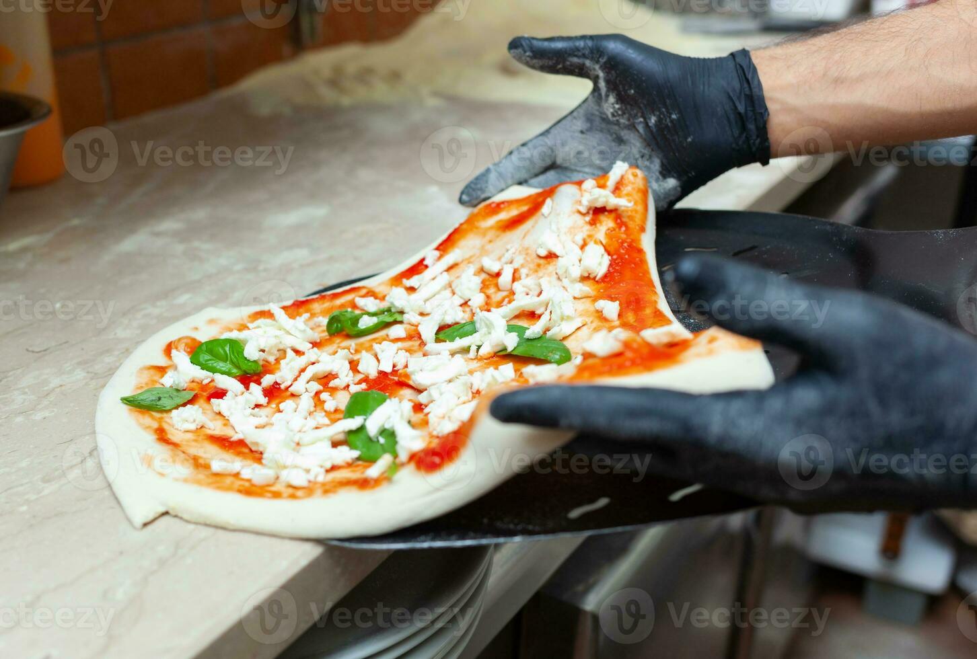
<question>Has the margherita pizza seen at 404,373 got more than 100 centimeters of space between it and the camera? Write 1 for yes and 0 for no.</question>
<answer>0</answer>
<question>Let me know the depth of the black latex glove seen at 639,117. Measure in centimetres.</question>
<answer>87.3 centimeters</answer>
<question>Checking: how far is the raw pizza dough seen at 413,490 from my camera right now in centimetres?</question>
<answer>59.7 centimeters</answer>
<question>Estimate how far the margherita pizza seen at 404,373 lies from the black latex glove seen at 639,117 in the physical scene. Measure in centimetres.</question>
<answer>28.1 centimeters</answer>
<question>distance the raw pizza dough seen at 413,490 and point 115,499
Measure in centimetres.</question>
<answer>14.3 centimeters</answer>
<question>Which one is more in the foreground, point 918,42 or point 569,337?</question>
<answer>Point 569,337</answer>
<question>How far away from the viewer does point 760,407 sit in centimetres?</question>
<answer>56.4 centimeters</answer>
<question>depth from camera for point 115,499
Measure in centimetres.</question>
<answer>62.4 centimeters</answer>
